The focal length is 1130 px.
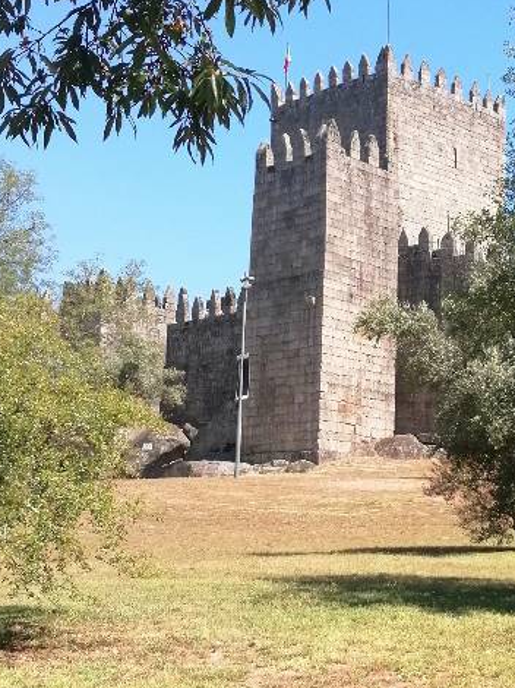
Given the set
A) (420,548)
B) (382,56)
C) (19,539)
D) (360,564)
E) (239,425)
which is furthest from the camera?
(382,56)

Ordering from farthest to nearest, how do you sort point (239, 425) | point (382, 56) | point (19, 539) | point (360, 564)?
point (382, 56) > point (239, 425) > point (360, 564) > point (19, 539)

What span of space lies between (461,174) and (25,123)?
43520mm

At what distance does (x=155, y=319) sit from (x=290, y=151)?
13223 mm

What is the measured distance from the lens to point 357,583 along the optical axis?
1514 centimetres

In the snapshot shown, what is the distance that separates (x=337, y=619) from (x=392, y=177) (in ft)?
101

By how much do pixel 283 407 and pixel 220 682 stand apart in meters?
30.3

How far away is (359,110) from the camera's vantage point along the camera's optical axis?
47.1 m

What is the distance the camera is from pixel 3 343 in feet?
33.8

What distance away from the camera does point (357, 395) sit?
38676 millimetres

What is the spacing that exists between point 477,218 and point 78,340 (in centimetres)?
3065

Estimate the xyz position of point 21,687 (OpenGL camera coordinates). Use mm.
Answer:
(-1755, -2586, -8924)

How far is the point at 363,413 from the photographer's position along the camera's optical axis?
3886 cm

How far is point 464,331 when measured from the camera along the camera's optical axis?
58.3ft

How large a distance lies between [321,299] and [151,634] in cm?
2773

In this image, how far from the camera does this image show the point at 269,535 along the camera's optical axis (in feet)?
78.8

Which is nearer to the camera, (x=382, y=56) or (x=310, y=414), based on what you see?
(x=310, y=414)

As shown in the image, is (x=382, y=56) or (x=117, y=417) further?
(x=382, y=56)

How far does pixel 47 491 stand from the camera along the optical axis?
9991 mm

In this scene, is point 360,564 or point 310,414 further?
point 310,414

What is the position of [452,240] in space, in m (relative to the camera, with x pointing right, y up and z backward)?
(6.79, 3.59, -38.63)

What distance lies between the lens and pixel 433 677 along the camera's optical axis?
341 inches

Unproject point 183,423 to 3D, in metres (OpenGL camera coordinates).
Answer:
(-2.98, -3.29, -47.89)
